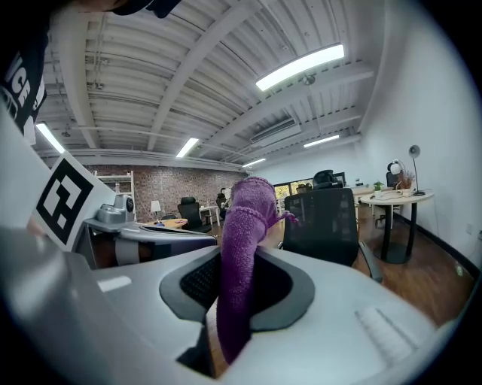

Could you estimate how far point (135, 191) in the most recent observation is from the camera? 2.70 meters
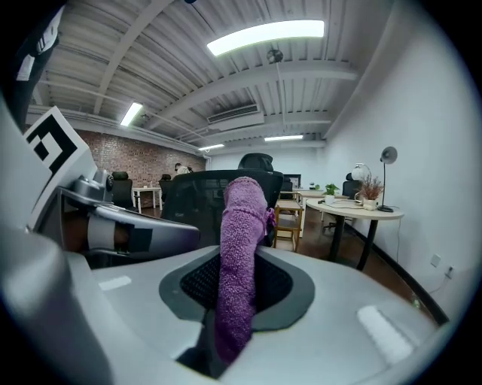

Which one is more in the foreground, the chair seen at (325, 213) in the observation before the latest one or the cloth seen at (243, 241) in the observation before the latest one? the cloth
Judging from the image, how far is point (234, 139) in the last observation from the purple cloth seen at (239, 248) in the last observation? 5.34 meters
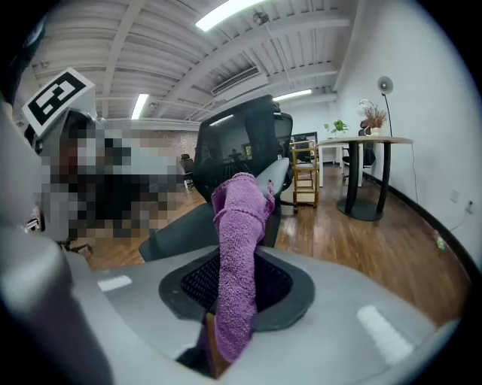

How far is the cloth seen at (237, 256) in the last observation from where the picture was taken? 0.07 meters
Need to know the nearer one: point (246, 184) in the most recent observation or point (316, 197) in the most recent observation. point (246, 184) in the most recent observation
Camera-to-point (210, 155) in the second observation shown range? 5.24 meters
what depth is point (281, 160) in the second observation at 4.47 meters
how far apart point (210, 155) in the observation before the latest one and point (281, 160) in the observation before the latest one 3.24 meters
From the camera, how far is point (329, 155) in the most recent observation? 3.56 meters
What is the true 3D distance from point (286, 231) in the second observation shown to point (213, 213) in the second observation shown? 1.65 meters
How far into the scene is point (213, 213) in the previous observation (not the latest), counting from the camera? 0.39 meters
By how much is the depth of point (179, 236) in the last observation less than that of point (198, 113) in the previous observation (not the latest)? 2.44 meters
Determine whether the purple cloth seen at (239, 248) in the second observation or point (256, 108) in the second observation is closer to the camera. the purple cloth seen at (239, 248) in the second observation
